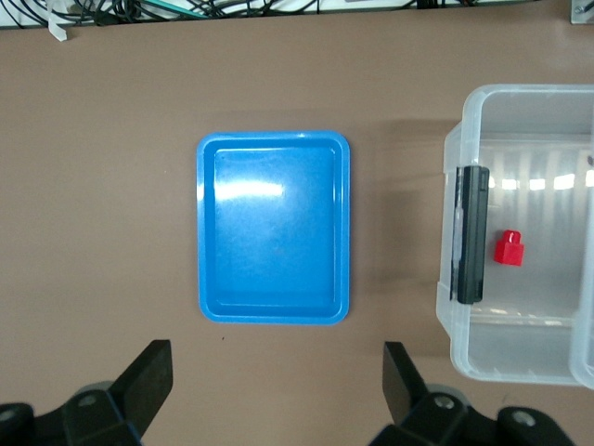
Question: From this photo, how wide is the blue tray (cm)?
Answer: 26.3 cm

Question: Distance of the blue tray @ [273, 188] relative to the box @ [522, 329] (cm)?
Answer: 49.2 cm

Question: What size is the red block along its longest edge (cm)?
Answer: 5.7 cm

